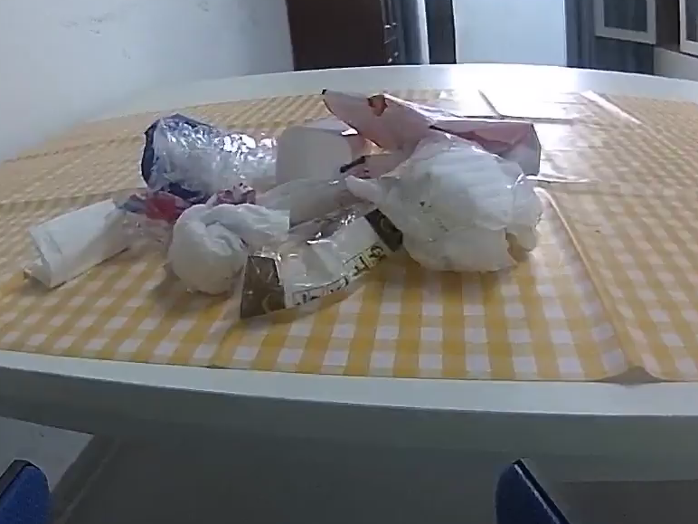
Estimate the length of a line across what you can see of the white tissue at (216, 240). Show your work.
True span ≈ 5.9 cm
Edge pixels: (178, 277), (255, 204)
Apparent span = √((255 - 178)² + (277 - 204)²) = 106 px
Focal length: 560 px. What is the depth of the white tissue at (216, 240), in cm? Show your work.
Distance = focal length × true span / apparent span = 560 × 5.9 / 106 = 31.2 cm
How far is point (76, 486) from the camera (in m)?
1.15
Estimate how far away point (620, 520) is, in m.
0.87
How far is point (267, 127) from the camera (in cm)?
71.6
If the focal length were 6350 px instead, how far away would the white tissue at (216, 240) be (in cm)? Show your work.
Distance = focal length × true span / apparent span = 6350 × 5.9 / 106 = 353.4 cm
